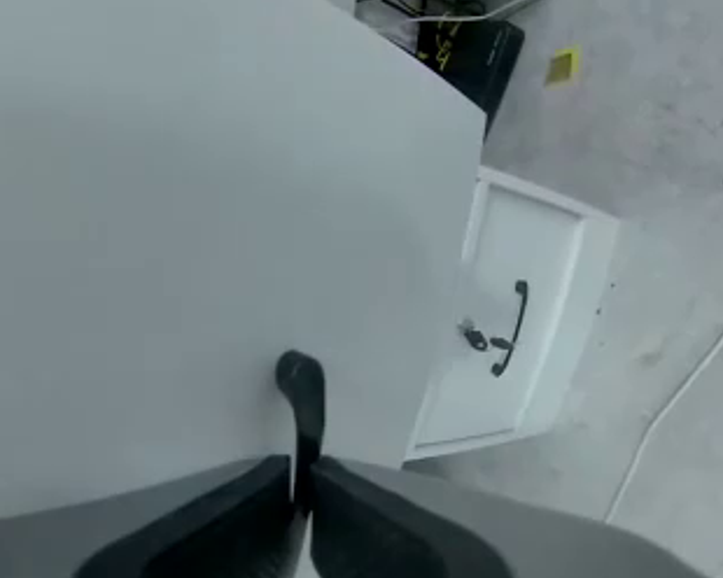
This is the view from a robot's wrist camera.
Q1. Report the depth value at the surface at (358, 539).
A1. Roughly 79 millimetres.

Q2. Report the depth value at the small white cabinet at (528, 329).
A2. Roughly 451 millimetres.

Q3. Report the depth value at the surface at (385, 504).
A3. Roughly 76 millimetres.

